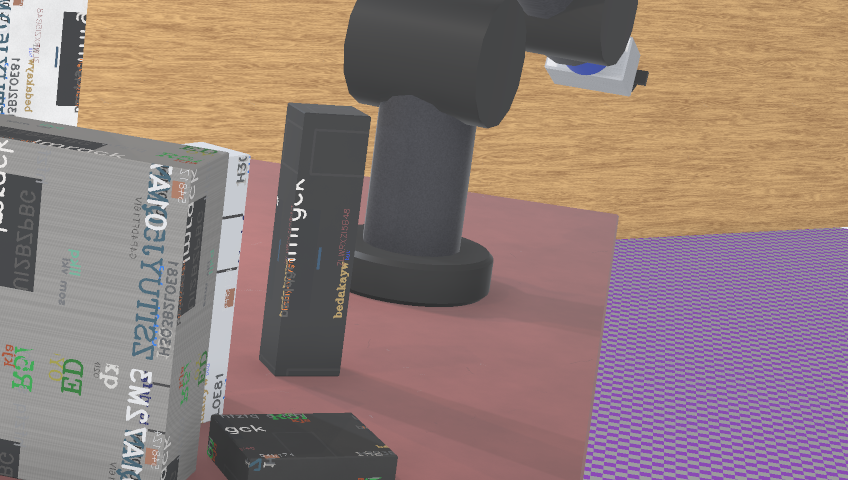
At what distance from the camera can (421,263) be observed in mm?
1506

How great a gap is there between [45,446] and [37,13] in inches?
9.86

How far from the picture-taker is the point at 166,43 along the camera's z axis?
403.7 cm

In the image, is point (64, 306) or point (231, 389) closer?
point (64, 306)

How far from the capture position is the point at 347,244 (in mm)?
1282

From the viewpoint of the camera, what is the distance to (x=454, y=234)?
1542 millimetres

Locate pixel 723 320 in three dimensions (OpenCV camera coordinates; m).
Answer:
(0.684, 0.184, 4.324)

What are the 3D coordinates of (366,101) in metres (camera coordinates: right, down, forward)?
(-0.047, -0.113, 1.541)

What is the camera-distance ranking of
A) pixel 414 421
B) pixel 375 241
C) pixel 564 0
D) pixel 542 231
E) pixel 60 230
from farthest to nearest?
pixel 542 231
pixel 564 0
pixel 375 241
pixel 414 421
pixel 60 230

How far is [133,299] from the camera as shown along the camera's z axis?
1012 millimetres

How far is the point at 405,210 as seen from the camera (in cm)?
152.1

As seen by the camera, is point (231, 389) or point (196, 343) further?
point (231, 389)

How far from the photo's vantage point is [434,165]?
1513 millimetres

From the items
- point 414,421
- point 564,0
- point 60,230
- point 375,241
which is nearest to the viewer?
point 60,230

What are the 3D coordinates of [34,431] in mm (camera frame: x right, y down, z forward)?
(-214, 105, 1040)

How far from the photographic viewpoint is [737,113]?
16.987ft

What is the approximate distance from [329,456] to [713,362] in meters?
2.973

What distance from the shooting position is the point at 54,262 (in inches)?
40.07

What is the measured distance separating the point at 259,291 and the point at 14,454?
18.36 inches

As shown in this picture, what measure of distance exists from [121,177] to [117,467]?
6.34 inches

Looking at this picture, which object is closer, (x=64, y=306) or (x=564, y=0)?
(x=64, y=306)

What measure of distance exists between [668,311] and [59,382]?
339.6 cm
